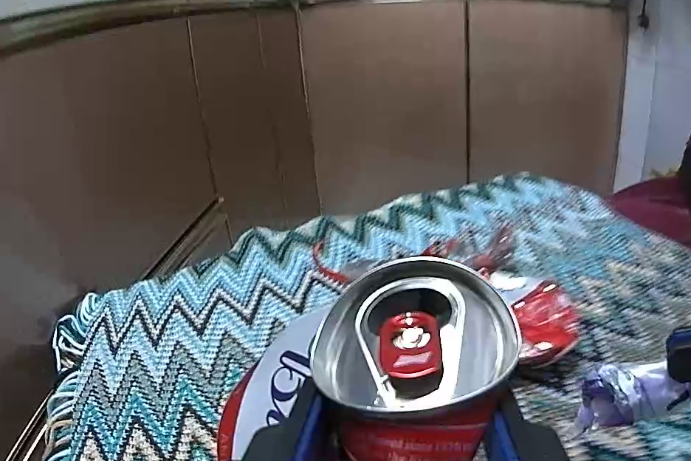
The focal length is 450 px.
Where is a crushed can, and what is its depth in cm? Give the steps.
Position in the image: (414, 356)
Opposite edges: (311, 365), (479, 443)
Size in the image = √((479 - 311)² + (443 - 365)²) = 185 px
True size ≈ 4.5 cm
Depth = focal length × true size / size in the image = 450 × 4.5 / 185 = 10.9 cm
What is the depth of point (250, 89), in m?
0.816
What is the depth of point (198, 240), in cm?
63.9
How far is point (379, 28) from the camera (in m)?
1.086
